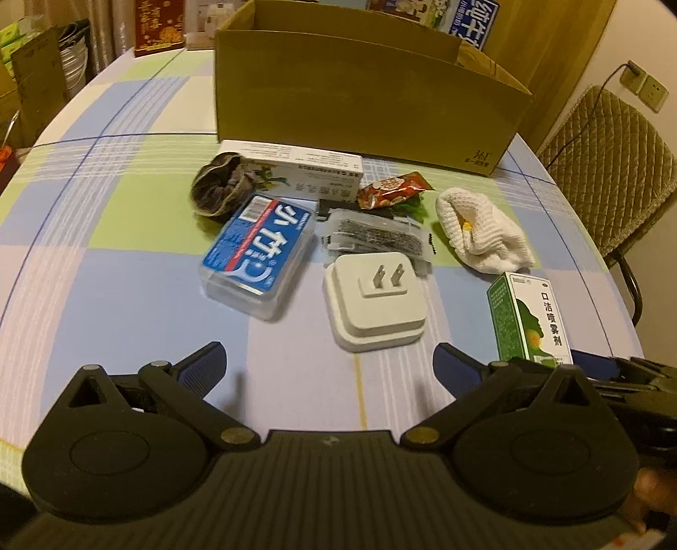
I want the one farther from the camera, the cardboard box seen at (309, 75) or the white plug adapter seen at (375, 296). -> That would be the cardboard box.
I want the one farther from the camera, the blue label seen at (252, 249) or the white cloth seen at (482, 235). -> That would be the white cloth.
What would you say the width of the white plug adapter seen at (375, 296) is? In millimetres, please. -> Around 64 mm, I'd say.
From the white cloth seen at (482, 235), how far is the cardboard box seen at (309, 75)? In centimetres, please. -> Looks like 20.7 cm.
